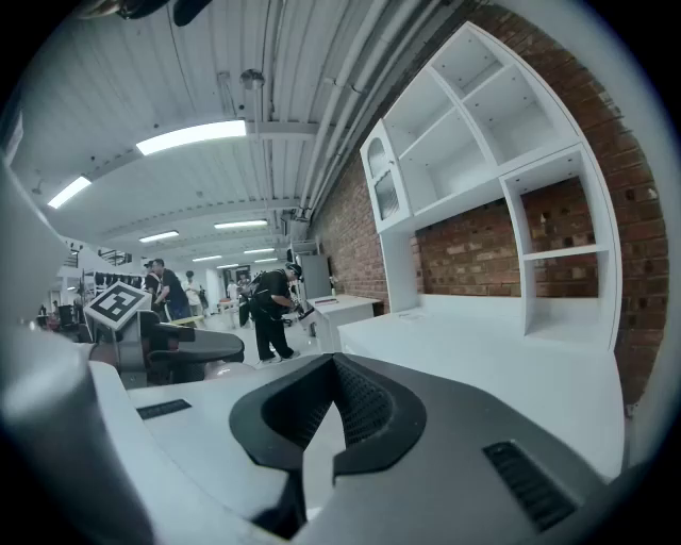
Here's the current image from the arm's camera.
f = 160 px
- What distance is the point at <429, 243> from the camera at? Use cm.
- 97.9 centimeters
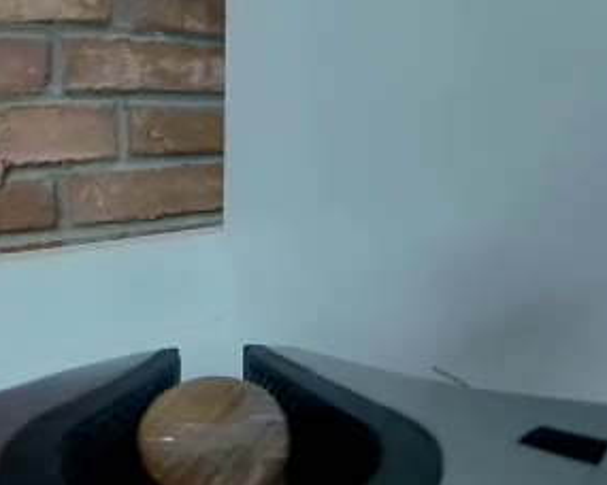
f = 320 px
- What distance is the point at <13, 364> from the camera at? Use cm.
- 16.1 centimeters
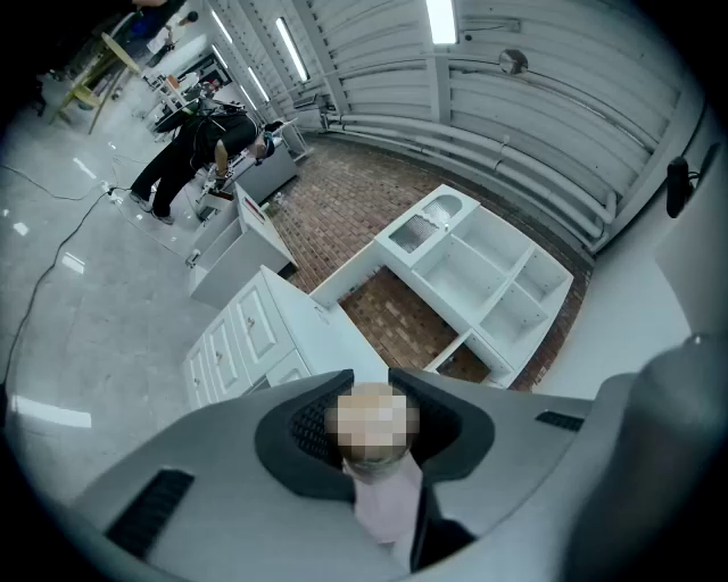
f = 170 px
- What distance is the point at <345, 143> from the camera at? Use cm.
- 242.4 centimeters
